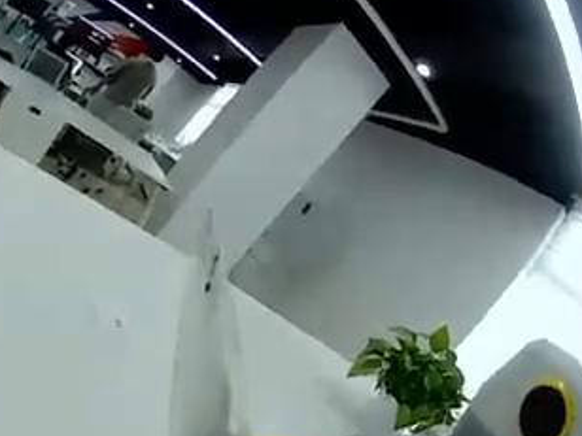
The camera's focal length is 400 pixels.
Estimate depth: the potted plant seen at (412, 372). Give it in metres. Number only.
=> 1.01
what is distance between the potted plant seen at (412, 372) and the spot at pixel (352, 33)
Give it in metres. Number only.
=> 2.81
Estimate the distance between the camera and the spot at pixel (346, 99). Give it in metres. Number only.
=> 2.98
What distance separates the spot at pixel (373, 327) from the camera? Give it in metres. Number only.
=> 2.81
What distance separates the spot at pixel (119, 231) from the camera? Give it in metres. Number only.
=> 0.95
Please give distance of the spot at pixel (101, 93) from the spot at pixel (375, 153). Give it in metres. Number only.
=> 2.55
